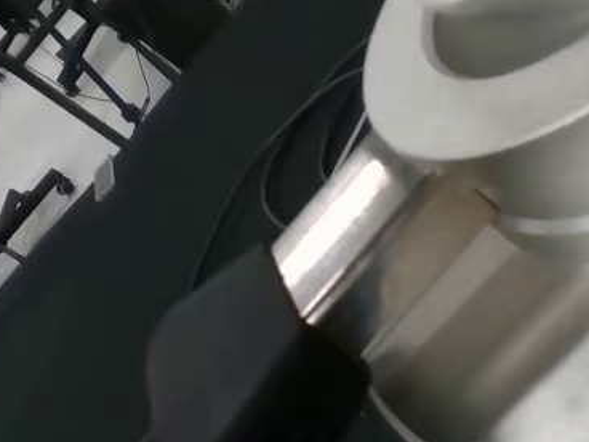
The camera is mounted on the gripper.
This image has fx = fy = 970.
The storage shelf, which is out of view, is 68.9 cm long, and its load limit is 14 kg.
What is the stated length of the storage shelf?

68.9 cm.

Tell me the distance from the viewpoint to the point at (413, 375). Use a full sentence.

As far as I can tell, the point at (413, 375) is 15.2 cm from the camera.

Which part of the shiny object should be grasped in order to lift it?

Its black handle.

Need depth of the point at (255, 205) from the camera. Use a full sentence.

Looking through the camera, the point at (255, 205) is about 44.8 cm away.

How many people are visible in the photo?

None.

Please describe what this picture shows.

The picture shows a close view of a shiny metal object with a black handle, above a dark surface with a thin cable, while dark frames stand on a pale floor in the background.

